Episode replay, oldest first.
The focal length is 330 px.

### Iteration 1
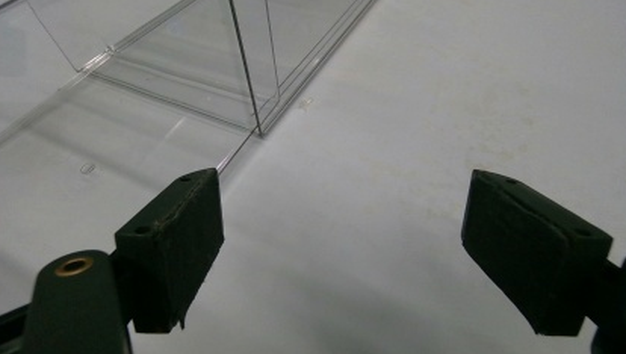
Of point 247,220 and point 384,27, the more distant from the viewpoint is point 384,27.
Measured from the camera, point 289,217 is 15.3 cm away.

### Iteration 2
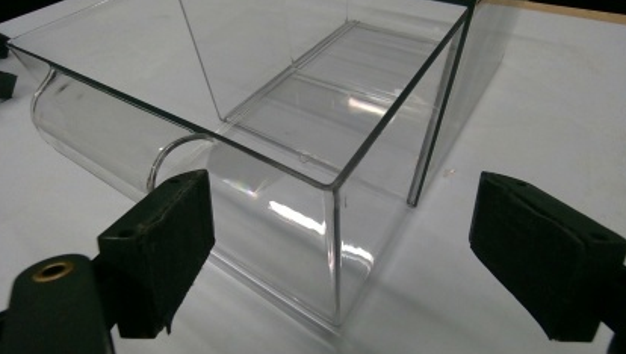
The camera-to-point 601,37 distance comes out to 29.5 cm.
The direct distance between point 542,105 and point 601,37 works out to 13.3 cm.
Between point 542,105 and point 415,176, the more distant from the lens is point 542,105.
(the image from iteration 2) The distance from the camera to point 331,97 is 25.8 cm.
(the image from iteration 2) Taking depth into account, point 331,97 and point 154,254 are 21.2 cm apart.
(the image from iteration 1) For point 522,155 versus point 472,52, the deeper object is point 472,52.
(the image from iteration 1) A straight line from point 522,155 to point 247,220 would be 14.4 cm long.
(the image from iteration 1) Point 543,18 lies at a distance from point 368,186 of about 21.3 cm.
